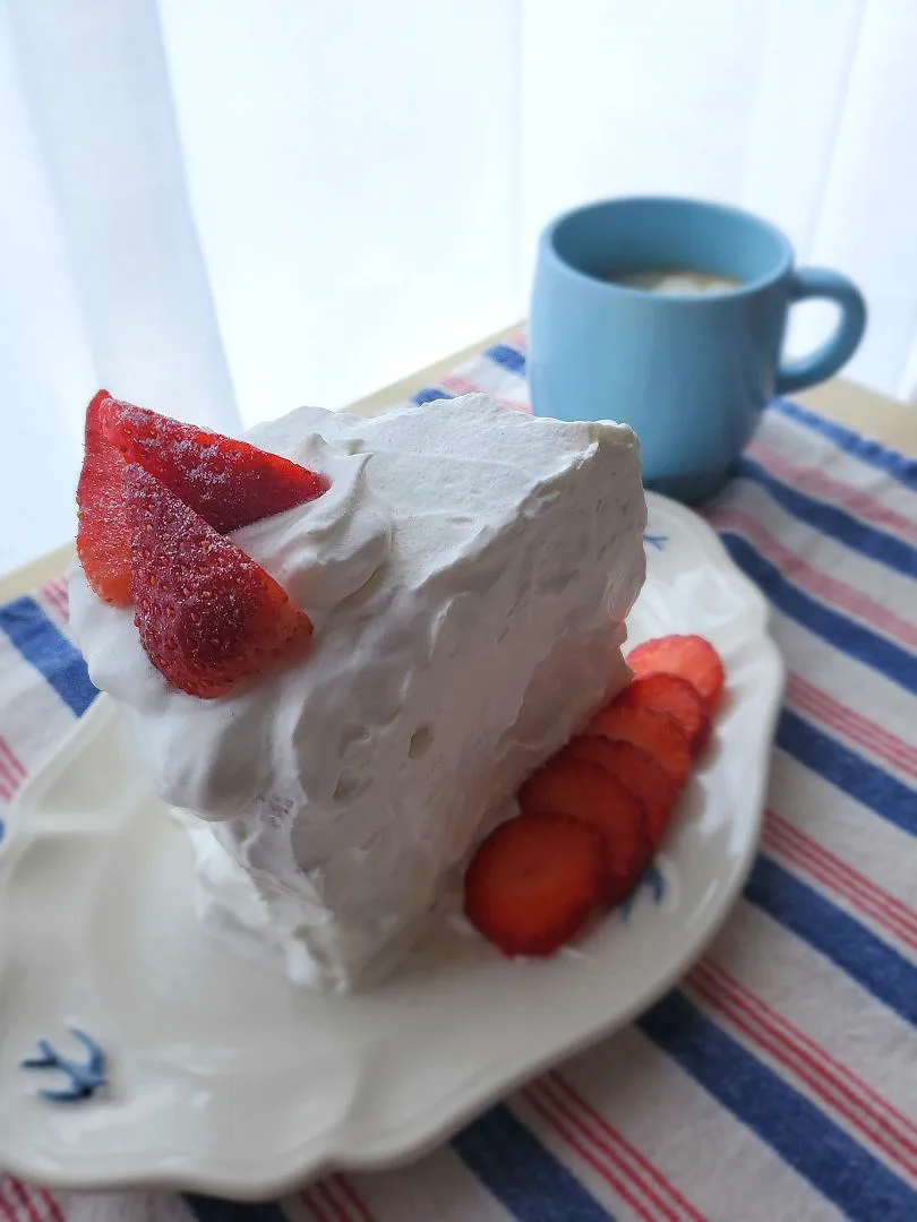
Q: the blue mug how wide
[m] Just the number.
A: 0.108
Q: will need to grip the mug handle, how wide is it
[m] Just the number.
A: 0.029
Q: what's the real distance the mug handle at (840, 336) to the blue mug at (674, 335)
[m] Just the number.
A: 0.083
